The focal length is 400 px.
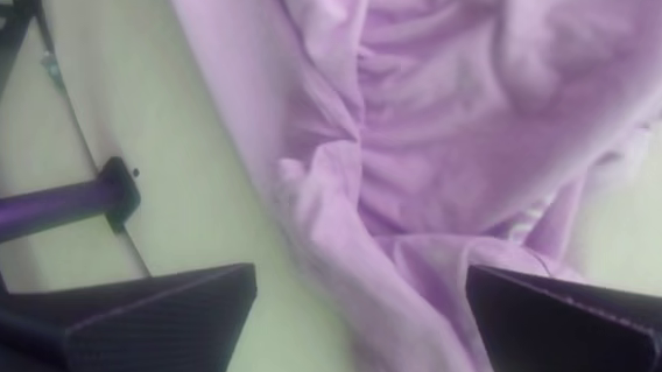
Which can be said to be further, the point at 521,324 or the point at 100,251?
the point at 100,251

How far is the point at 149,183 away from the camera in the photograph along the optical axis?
0.910 ft

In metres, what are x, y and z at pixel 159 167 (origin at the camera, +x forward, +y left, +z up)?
(0.271, 0.125, 0.013)

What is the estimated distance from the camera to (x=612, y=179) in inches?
6.40

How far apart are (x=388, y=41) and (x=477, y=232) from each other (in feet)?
0.334

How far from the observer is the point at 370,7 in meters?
0.193

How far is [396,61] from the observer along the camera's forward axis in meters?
0.184

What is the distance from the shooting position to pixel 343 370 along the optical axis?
9.44 inches

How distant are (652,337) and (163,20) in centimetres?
30.1

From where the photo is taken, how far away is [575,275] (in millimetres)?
176

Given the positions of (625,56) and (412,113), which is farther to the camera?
(412,113)

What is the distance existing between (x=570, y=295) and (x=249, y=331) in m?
0.238

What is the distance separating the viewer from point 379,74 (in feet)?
0.619

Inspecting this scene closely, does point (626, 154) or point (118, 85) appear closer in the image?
point (626, 154)

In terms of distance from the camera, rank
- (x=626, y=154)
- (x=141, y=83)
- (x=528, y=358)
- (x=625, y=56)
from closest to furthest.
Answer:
(x=528, y=358), (x=625, y=56), (x=626, y=154), (x=141, y=83)

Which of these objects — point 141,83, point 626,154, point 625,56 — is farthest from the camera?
point 141,83

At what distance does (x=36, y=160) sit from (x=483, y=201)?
0.438 metres

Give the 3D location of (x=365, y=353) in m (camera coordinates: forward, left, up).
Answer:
(0.231, -0.020, -0.103)

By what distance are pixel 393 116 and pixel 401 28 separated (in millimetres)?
44

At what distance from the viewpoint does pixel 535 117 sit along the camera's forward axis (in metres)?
0.160

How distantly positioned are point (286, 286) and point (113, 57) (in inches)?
8.76

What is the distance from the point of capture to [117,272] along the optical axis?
0.316 m

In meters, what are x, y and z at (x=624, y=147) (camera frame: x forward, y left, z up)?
(0.158, -0.143, 0.018)
